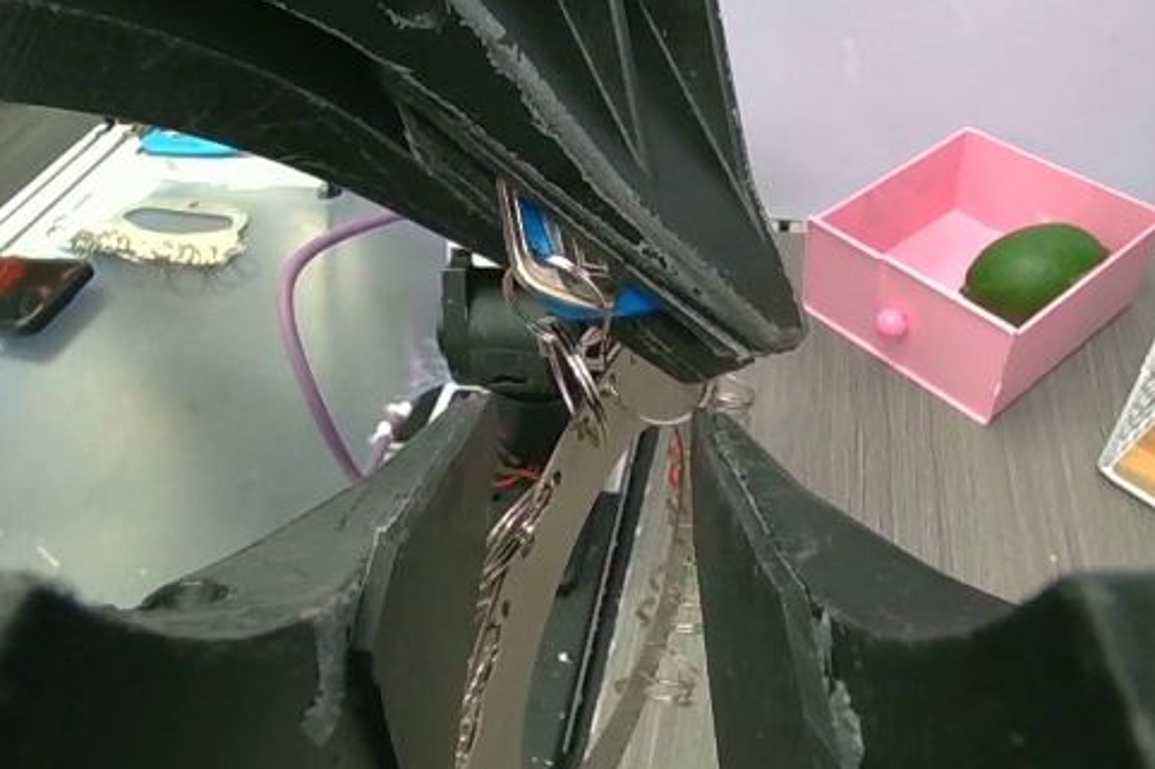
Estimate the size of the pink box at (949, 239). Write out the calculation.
True size: about 16.7 cm
Edge pixels: (869, 189), (1096, 332)
Size in the image = sqrt((1096 - 869)^2 + (332 - 189)^2) = 268 px
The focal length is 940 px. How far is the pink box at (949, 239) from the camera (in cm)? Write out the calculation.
Distance = focal length * true size / size in the image = 940 * 16.7 / 268 = 58.6 cm
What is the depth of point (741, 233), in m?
0.16
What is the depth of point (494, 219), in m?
0.14
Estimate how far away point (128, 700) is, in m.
0.04
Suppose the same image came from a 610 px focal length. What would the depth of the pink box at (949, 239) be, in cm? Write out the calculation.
Distance = focal length * true size / size in the image = 610 * 16.7 / 268 = 38.0 cm
